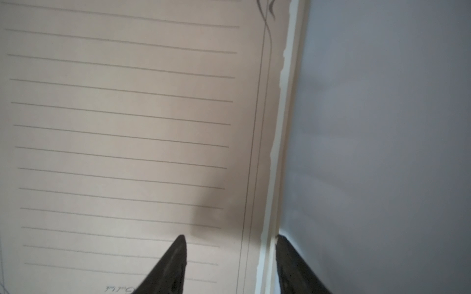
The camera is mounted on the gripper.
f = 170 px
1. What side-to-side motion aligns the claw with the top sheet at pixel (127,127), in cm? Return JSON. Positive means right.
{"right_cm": -5.9}
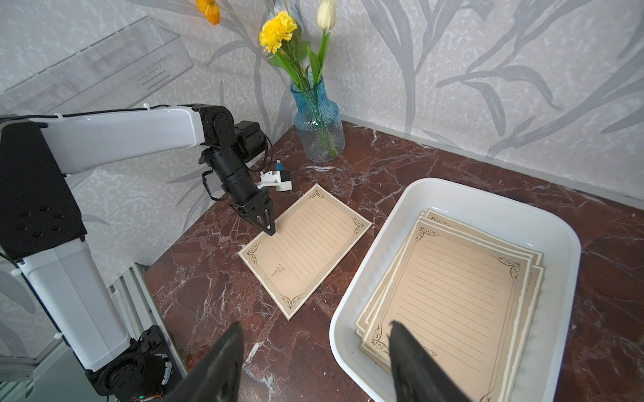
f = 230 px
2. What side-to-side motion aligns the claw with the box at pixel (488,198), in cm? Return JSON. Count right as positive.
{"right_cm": 30.0}
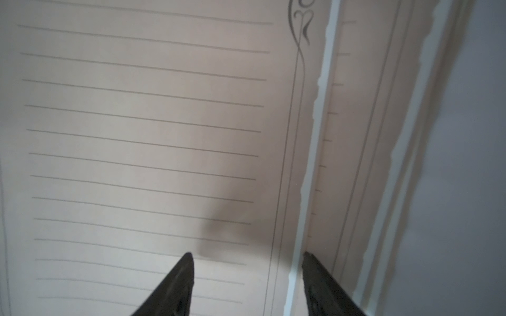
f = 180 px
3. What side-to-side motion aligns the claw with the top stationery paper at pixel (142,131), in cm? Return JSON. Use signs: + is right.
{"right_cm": -5.5}
